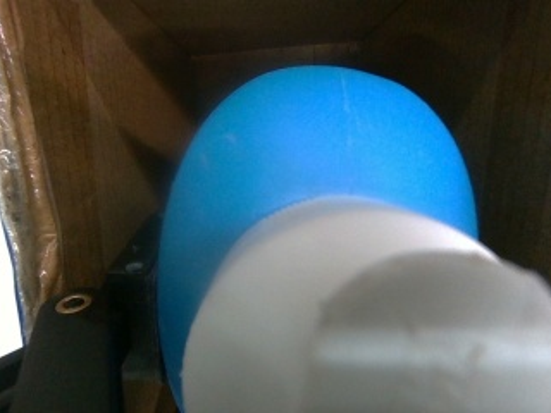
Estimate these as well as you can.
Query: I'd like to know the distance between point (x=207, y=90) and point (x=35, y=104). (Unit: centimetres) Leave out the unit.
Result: 16.6
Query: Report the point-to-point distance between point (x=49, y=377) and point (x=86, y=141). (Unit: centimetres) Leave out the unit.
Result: 5.0
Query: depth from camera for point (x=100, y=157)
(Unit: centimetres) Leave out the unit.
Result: 8.1
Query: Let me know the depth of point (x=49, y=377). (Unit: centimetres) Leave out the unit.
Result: 4.9
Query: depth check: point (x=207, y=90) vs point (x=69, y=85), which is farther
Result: point (x=207, y=90)
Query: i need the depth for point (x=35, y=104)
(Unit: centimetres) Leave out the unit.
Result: 6.2
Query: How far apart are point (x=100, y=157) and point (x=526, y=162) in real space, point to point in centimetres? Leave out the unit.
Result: 9.1
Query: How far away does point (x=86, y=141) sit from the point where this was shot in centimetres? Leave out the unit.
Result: 8.0
